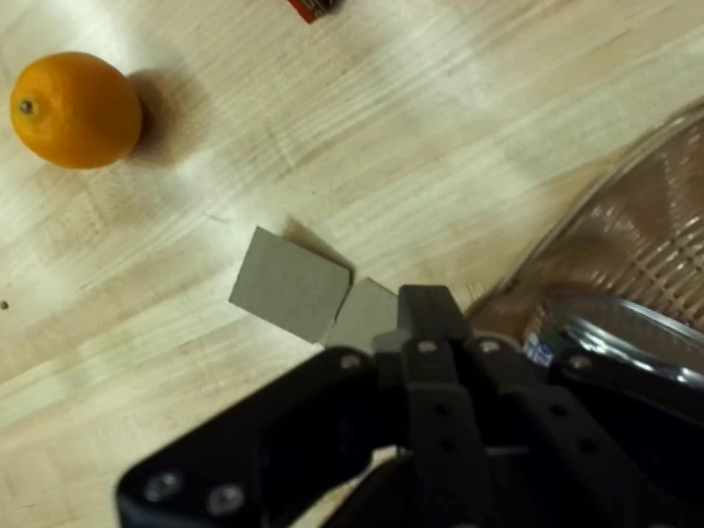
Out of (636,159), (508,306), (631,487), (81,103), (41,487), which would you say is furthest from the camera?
(41,487)

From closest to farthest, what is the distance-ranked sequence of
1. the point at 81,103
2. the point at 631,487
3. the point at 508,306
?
the point at 631,487 → the point at 508,306 → the point at 81,103

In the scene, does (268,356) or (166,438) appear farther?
(166,438)

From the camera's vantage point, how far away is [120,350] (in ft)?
1.03

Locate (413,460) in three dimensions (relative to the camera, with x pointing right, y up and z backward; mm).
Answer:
(9, -31, -84)

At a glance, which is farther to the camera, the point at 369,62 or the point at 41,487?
the point at 41,487

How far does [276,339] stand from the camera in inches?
10.73

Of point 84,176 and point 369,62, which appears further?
point 84,176

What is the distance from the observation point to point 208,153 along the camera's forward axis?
266mm

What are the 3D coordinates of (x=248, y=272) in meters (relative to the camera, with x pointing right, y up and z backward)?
(-0.050, -0.004, -0.259)

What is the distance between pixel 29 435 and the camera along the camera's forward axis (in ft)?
1.19

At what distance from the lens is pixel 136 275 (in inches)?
11.79

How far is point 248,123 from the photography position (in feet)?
0.83

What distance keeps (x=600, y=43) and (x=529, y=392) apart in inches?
5.82

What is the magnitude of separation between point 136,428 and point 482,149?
25.7cm

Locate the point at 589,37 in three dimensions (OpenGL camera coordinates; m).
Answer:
(0.085, 0.081, -0.195)

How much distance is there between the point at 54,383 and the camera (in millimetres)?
343

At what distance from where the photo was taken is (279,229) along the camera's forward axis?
0.26 metres

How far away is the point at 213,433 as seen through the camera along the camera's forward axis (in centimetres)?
9.4

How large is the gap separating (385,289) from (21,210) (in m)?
0.24

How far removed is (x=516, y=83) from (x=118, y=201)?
0.21 m

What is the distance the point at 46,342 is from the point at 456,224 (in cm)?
27.3

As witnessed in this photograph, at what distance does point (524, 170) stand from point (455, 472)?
0.515ft
